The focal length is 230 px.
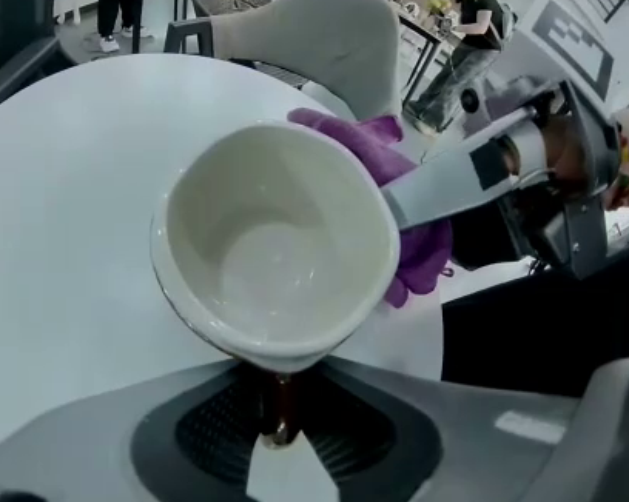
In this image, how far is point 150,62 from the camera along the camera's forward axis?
17.2 cm

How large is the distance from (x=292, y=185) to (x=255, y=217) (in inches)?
0.97

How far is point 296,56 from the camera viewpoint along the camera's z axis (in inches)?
19.27

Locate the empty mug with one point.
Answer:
(275, 239)

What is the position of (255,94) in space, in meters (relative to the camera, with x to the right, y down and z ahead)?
(-0.057, -0.165, 0.211)

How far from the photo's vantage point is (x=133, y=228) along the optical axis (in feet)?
0.400

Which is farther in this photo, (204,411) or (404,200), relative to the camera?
(404,200)

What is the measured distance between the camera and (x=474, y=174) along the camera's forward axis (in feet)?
0.328

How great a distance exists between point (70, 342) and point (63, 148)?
15.3cm

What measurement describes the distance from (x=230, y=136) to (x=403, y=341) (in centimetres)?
19.5

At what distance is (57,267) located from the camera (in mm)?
92

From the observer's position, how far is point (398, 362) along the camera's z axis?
17.7 cm

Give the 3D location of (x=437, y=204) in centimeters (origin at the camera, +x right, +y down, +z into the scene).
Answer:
(6.0, -2.2, 10.8)

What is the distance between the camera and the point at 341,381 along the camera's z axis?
0.266 feet

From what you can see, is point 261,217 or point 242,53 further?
point 242,53

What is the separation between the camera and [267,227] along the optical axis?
0.115 metres

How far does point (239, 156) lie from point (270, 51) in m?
0.604

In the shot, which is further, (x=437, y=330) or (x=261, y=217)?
(x=437, y=330)

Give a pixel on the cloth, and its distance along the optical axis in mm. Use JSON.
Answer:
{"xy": [418, 256], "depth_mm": 142}
